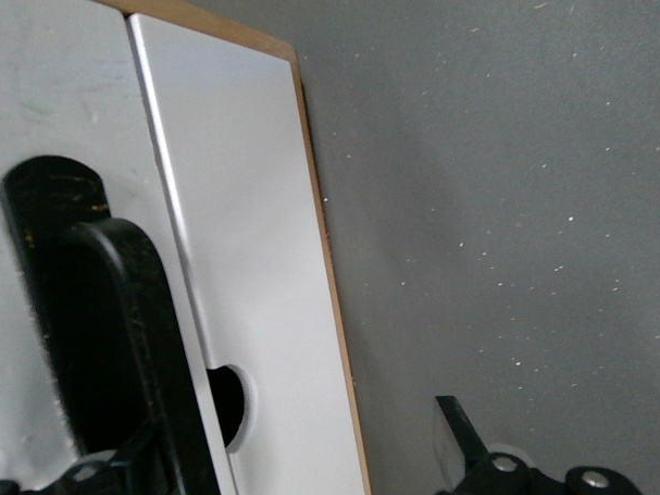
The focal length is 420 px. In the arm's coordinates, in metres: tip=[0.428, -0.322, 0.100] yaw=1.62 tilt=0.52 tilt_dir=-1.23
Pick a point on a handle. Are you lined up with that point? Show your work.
Handle: pixel (85, 325)
Going straight down, the gripper lands at: (406, 331)
Gap right in the picture ≈ -0.045 m
Gap up in the picture ≈ 0.052 m
Picture right, in the arm's axes = (cos(yaw), sin(yaw)) = (cos(1.62), sin(1.62)) = (-0.049, 0.999)
Picture up, in the arm's axes = (-sin(yaw), cos(yaw)) = (-0.999, -0.049)
Move = gap right * picture right + gap up * picture up = -0.045 * (-0.049, 0.999) + 0.052 * (-0.999, -0.049) = (-0.050, -0.048) m
New position = tip + move = (0.428, -0.322) + (-0.050, -0.048) = (0.378, -0.370) m
Distance to move = sqrt((-0.050)^2 + (-0.048)^2) = 0.069 m
Lined up (within 0.02 m)? 0.069 >= 0.02, so no
